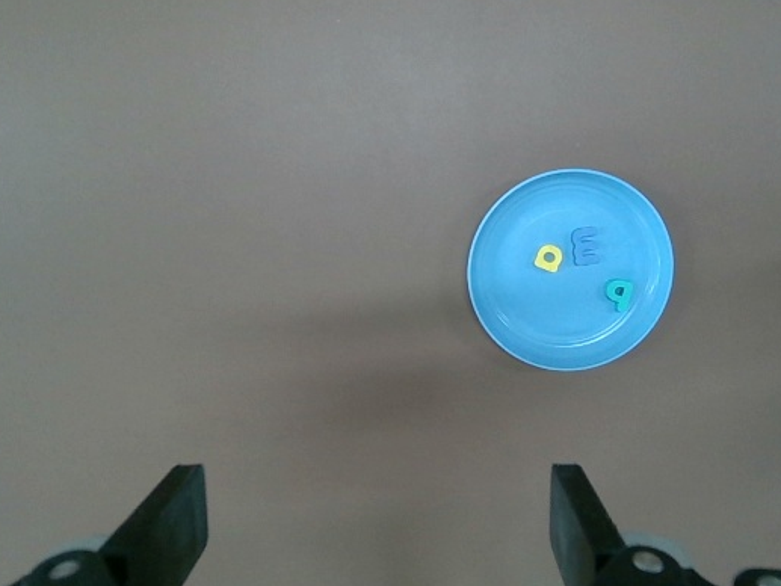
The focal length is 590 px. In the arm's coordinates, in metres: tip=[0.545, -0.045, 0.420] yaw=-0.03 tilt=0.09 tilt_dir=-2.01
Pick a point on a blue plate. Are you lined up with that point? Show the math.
Blue plate: at (571, 257)
Where the gripper would land: (422, 246)
Offset right in the image ~ 0.146 m
Offset up in the image ~ -0.013 m
Image right, in the arm's axes = (cos(yaw), sin(yaw)) = (cos(-0.03), sin(-0.03)) = (1.000, -0.030)
Image up, in the arm's axes = (-sin(yaw), cos(yaw)) = (0.030, 1.000)
Move = offset right * image right + offset up * image up = 0.146 * (1.000, -0.030) + (-0.013) * (0.030, 1.000) = (0.146, -0.017) m
Goal = tip + move = (0.545, -0.045) + (0.146, -0.017) = (0.691, -0.062) m
Length of the move = sqrt(0.146**2 + (-0.017)**2) = 0.147 m
Lined up (within 0.02 m)? 0.147 >= 0.02, so no
